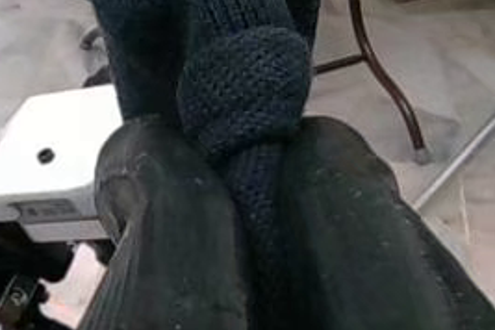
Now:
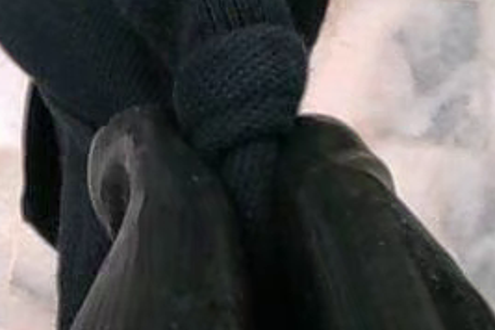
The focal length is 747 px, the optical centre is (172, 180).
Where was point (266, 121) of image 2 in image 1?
on the gripper
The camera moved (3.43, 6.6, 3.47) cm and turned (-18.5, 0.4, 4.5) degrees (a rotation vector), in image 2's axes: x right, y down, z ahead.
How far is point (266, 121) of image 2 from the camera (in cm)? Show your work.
Match in image 1: it moves with the camera, so can't triangulate
Estimated depth ~ 8.0 cm
